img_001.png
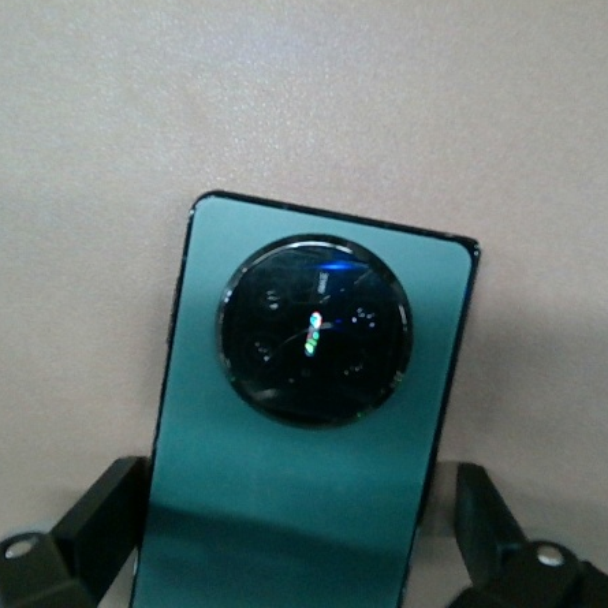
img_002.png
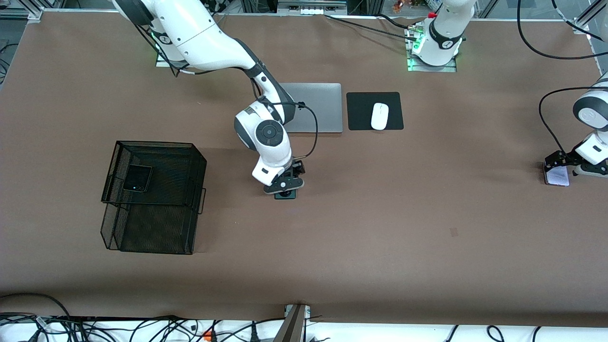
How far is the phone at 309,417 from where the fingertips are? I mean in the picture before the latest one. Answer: about 0.048 m
